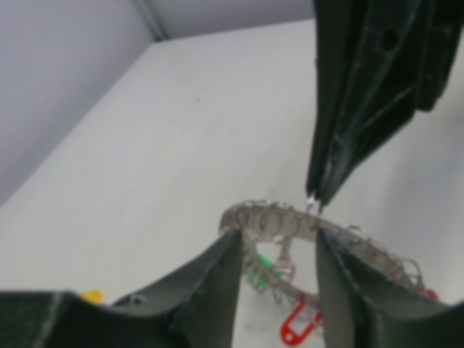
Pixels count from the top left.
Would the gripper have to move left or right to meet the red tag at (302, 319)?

Right.

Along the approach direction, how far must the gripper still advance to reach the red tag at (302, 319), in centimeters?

2.6 centimetres.

